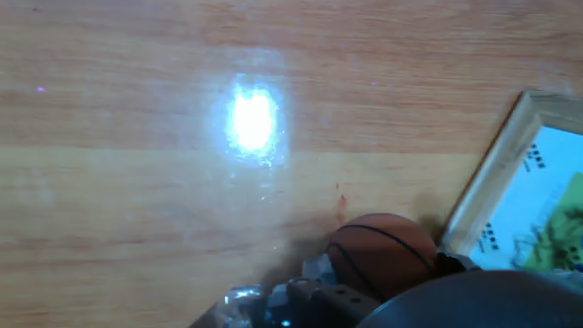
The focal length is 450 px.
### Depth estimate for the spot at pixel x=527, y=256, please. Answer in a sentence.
The spot at pixel x=527, y=256 sits 14.5 inches from the camera.

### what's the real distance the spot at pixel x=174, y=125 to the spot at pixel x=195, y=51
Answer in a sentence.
In the real scene, the spot at pixel x=174, y=125 and the spot at pixel x=195, y=51 are separated by 2.8 inches, point to point.

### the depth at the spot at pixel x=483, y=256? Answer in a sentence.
In this image, the depth of the spot at pixel x=483, y=256 is roughly 15.4 inches.

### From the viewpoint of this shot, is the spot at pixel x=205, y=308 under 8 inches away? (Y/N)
N

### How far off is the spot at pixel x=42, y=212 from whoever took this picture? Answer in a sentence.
The spot at pixel x=42, y=212 is at a depth of 16.0 inches.

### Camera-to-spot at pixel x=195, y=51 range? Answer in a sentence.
From the lens, the spot at pixel x=195, y=51 is about 16.3 inches away.

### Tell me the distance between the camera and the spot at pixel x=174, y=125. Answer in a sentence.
The range from the camera to the spot at pixel x=174, y=125 is 16.3 inches.

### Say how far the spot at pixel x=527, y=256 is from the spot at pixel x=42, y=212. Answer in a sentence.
The spot at pixel x=527, y=256 and the spot at pixel x=42, y=212 are 16.6 inches apart.

